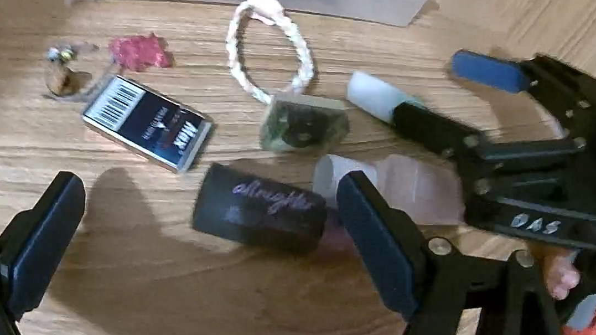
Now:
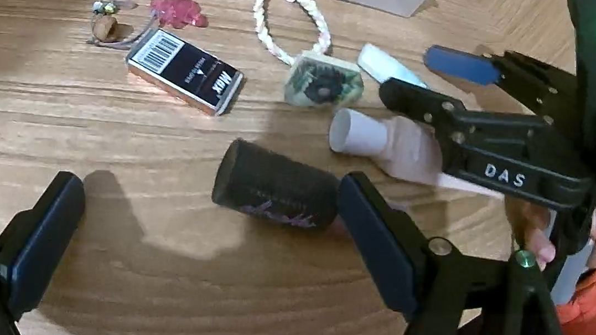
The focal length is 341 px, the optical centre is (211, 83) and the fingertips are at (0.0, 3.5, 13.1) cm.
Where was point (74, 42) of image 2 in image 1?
[31, 97]
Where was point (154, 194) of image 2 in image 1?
[118, 263]
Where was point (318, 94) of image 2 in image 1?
[297, 139]
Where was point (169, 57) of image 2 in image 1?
[126, 110]
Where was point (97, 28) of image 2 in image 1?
[51, 81]
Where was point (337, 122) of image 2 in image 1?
[319, 170]
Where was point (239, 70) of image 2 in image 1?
[206, 117]
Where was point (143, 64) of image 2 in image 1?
[98, 120]
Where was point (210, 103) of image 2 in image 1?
[171, 162]
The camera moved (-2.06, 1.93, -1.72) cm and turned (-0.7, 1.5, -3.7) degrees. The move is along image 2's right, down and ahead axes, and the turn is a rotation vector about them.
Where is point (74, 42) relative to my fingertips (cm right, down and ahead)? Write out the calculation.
Match in image 1: (31, 97)
Lens distortion: too large to triangulate
Estimated depth ≈ 16.0 cm
Right of the camera ≈ -6.8 cm
Down from the camera ≈ -2.0 cm
From the fingertips = (right, down, depth) - fingertips = (-6.8, -2.0, 16.0) - (0.0, 3.5, 13.1) = (-6.8, -5.5, 2.9) cm
Would the fingertips close on that exact spot? no
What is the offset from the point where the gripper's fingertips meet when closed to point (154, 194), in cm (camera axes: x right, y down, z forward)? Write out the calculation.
Match in image 1: (118, 263)
Lens distortion: too large to triangulate
Estimated depth ≈ 12.6 cm
Right of the camera ≈ -2.2 cm
Down from the camera ≈ 4.3 cm
From the fingertips = (right, down, depth) - fingertips = (-2.2, 4.3, 12.6) - (0.0, 3.5, 13.1) = (-2.2, 0.8, -0.5) cm
Would the fingertips close on that exact spot? maybe
